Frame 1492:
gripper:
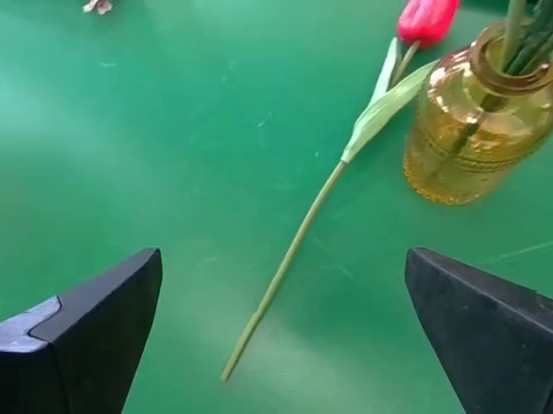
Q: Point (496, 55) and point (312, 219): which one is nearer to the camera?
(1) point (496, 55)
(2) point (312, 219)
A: 1
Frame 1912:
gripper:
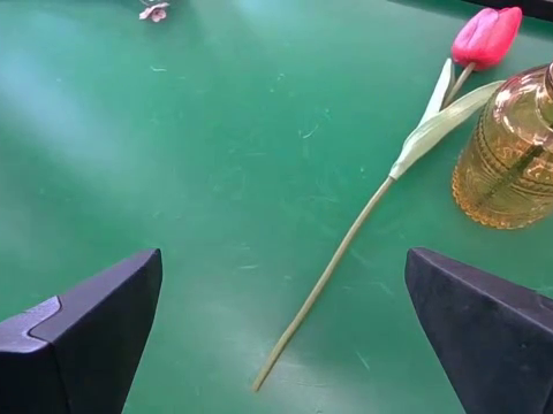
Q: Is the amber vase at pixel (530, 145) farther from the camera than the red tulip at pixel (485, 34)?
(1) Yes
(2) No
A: 2
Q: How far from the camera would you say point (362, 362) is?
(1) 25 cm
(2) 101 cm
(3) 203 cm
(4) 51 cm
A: 1
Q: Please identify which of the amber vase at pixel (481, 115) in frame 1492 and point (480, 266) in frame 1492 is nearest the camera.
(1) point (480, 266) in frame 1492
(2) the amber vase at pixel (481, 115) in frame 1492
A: 2
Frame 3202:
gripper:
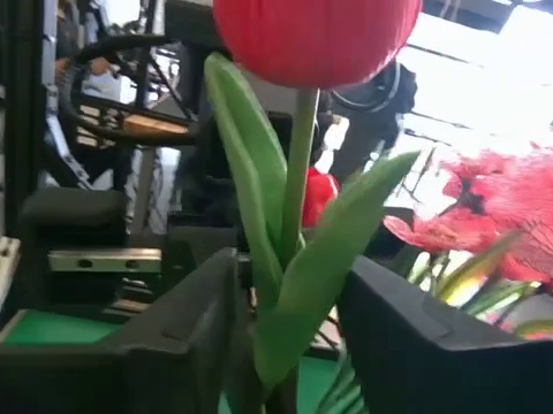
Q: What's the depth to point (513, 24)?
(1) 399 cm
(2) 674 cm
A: 1
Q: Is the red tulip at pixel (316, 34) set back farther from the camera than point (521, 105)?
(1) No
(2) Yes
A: 1
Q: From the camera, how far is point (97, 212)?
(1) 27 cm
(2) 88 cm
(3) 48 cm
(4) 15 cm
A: 4
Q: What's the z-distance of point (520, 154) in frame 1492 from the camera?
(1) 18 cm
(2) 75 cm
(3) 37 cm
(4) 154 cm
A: 1
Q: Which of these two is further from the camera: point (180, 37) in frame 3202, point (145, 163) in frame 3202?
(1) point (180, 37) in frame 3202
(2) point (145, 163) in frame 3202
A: 2
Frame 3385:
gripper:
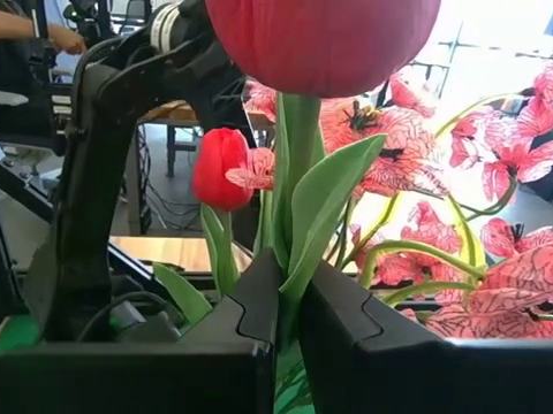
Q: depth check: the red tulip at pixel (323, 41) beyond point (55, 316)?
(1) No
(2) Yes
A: 1
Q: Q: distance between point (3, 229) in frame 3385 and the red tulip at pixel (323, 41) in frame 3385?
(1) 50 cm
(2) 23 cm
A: 1
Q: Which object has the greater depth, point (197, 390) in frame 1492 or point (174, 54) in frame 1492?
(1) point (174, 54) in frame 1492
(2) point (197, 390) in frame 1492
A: 1
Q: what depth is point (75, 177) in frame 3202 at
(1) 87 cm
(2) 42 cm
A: 2
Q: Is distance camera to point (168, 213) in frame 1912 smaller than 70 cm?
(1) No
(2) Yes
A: 2
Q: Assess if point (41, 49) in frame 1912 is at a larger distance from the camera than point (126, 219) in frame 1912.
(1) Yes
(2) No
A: 1
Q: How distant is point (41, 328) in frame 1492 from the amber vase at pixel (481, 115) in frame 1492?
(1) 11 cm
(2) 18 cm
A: 2
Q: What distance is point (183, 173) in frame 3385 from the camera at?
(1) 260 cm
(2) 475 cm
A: 1
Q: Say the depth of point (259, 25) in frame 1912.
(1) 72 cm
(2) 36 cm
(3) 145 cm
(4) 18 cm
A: 2
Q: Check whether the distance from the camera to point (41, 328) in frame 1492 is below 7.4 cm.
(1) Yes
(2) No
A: 1
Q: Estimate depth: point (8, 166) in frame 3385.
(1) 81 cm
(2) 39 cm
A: 2
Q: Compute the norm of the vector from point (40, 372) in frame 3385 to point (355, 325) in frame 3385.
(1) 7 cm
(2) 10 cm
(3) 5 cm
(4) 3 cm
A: 3
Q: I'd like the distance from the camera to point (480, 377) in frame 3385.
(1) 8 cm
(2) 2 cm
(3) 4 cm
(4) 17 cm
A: 3
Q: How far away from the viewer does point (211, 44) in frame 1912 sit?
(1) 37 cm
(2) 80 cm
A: 1
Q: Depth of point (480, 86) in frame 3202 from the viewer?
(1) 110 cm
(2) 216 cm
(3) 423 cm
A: 3
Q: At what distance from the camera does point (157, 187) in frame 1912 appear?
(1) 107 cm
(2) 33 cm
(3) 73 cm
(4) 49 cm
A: 2
